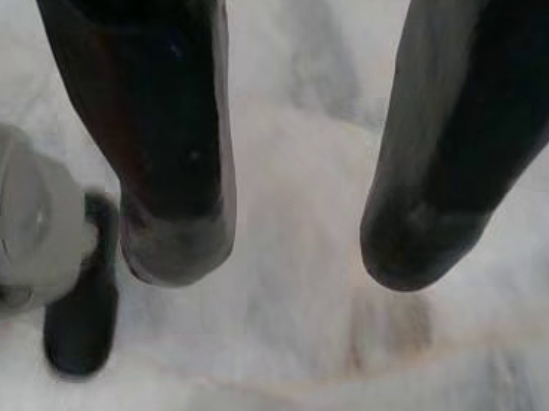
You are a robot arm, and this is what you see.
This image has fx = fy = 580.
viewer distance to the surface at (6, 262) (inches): 10.4
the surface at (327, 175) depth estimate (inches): 25.3
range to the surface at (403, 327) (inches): 24.0
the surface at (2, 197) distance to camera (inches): 9.8
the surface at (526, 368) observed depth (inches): 24.1
